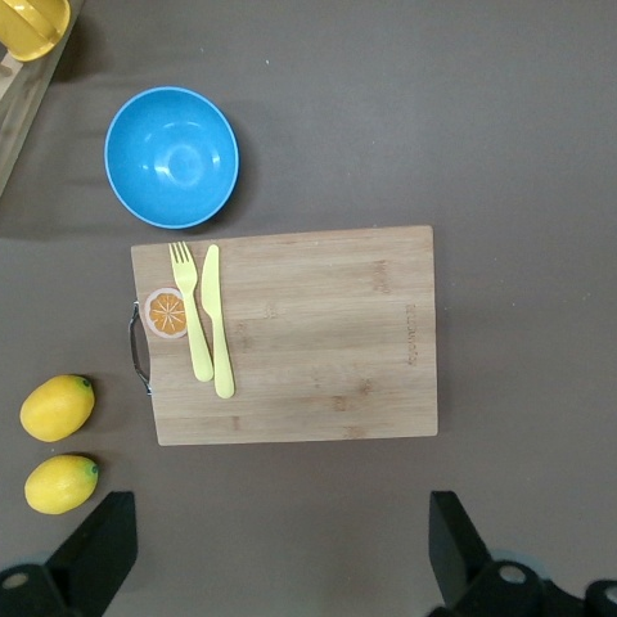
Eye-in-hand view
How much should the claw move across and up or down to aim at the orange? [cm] 16.0cm left, 3.7cm up
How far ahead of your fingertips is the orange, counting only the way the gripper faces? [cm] 39.9cm
